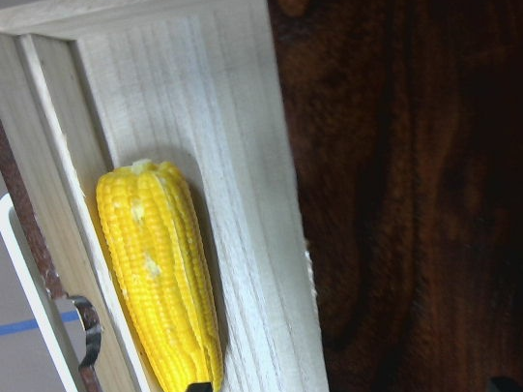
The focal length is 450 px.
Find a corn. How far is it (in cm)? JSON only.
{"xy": [149, 222], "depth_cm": 26.2}
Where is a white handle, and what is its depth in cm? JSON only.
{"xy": [63, 355], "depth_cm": 28.5}
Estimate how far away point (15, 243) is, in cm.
25.9
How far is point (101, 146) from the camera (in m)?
0.283
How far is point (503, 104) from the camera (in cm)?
19.7
